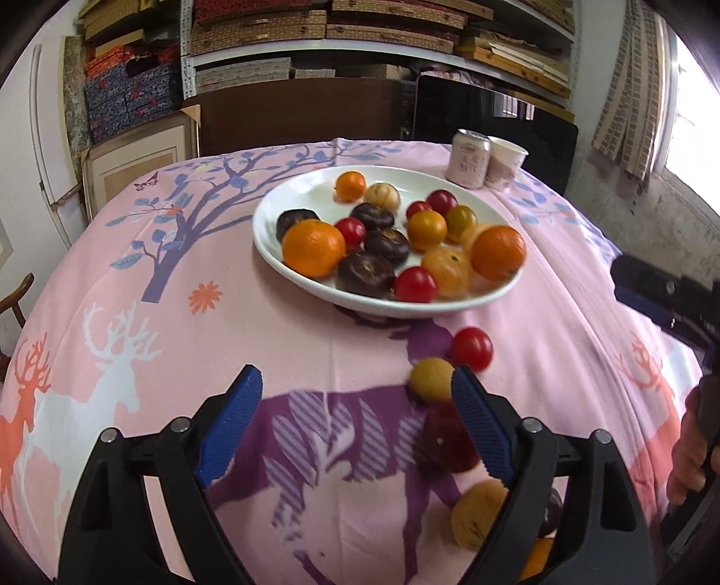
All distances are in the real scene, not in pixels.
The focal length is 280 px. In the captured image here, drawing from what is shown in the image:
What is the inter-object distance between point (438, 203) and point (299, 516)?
0.950 feet

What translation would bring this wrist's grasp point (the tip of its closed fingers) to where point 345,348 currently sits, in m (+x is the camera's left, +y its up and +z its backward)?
(0.006, 0.000, -0.051)

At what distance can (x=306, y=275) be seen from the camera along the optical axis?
19.6cm

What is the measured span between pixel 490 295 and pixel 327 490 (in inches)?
6.13

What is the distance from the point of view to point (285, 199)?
271 millimetres

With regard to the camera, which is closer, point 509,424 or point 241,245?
point 509,424

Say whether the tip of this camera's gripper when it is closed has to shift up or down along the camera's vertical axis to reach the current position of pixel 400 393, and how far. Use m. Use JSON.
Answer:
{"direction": "down", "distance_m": 0.025}

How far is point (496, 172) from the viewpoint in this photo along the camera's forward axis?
384mm

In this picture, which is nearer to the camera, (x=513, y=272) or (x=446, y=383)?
(x=446, y=383)

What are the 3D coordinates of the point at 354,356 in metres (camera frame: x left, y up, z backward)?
(0.001, -0.039, -0.178)

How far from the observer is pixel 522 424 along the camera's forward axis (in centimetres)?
6.9

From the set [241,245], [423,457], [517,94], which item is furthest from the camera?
[517,94]

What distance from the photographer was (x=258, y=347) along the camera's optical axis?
0.18m

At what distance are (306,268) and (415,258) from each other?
0.10 meters

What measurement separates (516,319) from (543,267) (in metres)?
0.10

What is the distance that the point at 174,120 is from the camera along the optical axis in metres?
0.75

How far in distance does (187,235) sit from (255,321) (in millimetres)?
163

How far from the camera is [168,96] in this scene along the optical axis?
0.74m

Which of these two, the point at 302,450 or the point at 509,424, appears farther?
the point at 302,450

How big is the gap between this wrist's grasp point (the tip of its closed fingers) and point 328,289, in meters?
0.06

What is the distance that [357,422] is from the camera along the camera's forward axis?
0.481ft

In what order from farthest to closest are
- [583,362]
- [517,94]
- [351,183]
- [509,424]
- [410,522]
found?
[517,94] > [351,183] > [583,362] > [410,522] > [509,424]

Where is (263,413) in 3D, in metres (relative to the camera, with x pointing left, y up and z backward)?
(0.054, -0.068, -0.146)

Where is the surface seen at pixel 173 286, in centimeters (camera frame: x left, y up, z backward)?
(16.5, 0.9, -21.1)

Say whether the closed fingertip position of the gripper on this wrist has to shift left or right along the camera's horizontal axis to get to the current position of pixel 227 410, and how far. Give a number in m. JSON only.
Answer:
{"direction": "left", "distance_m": 0.043}

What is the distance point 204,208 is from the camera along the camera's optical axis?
30.5 centimetres

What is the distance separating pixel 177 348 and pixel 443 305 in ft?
0.61
